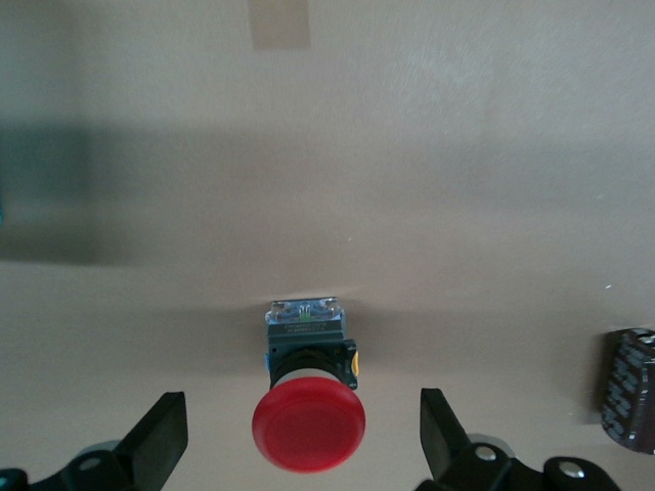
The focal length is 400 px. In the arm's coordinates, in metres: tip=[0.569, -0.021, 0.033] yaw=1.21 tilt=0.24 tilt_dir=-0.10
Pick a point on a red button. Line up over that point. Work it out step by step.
Red button: pixel (310, 419)
Where the gripper would land: (305, 399)
Offset right in the picture: about 0.002 m
Offset up in the picture: about 0.018 m (measured in the arm's xy plane; from this camera angle, the point appears below the landing spot)
Picture right, in the arm's axes = (cos(yaw), sin(yaw)) = (cos(1.21), sin(1.21)) = (0.353, 0.936)
Picture up, in the arm's axes = (-sin(yaw), cos(yaw)) = (-0.936, 0.353)
Move = offset right * picture right + offset up * picture up = 0.002 * (0.353, 0.936) + 0.018 * (-0.936, 0.353) = (-0.016, 0.008) m
New position = tip + move = (0.569, -0.021) + (-0.016, 0.008) = (0.553, -0.013) m
Length of the move = sqrt((-0.016)^2 + 0.008^2) = 0.018 m
Already lined up (within 0.02 m)? 0.018 < 0.02, so yes
